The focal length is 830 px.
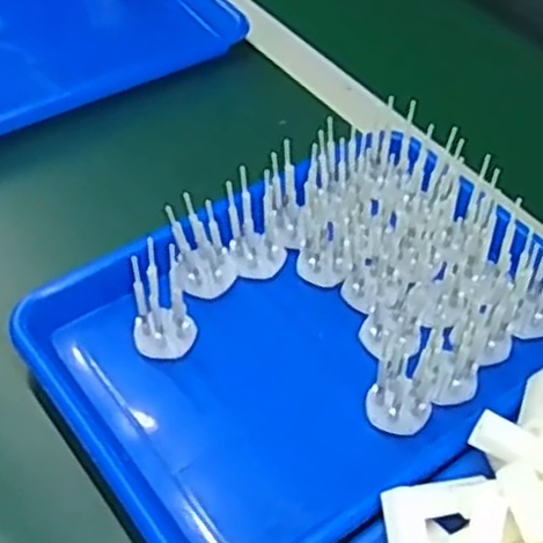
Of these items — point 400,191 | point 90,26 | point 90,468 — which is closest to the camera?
point 90,468

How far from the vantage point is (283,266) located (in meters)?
0.581

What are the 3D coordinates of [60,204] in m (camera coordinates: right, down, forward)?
(-0.168, -0.052, 0.678)

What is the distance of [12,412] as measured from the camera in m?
0.514

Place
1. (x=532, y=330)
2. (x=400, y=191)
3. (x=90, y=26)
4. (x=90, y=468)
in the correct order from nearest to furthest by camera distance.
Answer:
1. (x=90, y=468)
2. (x=532, y=330)
3. (x=400, y=191)
4. (x=90, y=26)

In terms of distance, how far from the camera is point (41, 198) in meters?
0.678

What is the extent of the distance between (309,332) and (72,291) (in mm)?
159

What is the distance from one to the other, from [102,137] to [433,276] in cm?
32.1

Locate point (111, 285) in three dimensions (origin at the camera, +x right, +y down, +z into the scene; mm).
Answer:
(-106, 10, 560)

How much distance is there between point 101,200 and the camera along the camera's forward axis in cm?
68.2

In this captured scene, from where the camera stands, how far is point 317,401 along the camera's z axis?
515 mm

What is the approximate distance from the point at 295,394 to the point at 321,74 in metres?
0.341

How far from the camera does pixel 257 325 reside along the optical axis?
0.555 meters

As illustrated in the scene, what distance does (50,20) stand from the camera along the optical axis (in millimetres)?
860

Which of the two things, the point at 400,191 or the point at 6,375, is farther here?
the point at 400,191

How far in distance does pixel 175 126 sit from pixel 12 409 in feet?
0.985

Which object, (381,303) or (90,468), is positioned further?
(381,303)

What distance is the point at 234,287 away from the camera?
1.871 feet

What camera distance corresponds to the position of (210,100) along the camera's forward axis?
0.730 metres

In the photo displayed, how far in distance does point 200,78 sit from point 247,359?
0.309m

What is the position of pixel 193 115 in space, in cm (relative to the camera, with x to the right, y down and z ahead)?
(-6.5, -13.1, 72.3)

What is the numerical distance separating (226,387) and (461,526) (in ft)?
0.580
